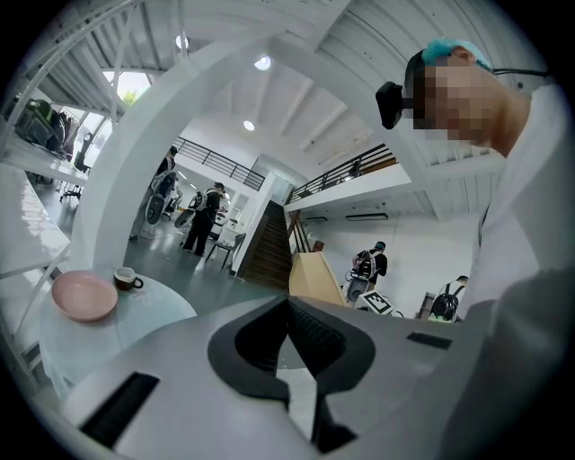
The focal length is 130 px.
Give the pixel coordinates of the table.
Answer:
[157, 315]

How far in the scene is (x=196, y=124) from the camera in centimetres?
450.1

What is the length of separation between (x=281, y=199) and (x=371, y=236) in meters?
4.545

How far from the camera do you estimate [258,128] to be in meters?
5.351

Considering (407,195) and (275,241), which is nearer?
(407,195)

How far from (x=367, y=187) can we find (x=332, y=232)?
2.033 meters

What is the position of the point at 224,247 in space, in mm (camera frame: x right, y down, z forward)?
(-1198, 345, 2445)

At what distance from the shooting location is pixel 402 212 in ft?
8.092

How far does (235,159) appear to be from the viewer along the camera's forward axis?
17.550ft

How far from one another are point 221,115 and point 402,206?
7.577m

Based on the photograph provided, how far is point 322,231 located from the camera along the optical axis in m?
4.506

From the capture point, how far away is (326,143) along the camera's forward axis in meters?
5.287

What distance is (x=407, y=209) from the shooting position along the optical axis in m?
2.310

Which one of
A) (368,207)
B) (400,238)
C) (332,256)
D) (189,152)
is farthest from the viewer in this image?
(189,152)

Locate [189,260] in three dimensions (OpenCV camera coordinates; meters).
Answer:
(-1.738, 0.546, 2.081)

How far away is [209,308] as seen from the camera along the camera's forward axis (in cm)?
125.0

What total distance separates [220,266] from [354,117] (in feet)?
19.817

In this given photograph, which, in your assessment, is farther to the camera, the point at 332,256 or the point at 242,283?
the point at 332,256
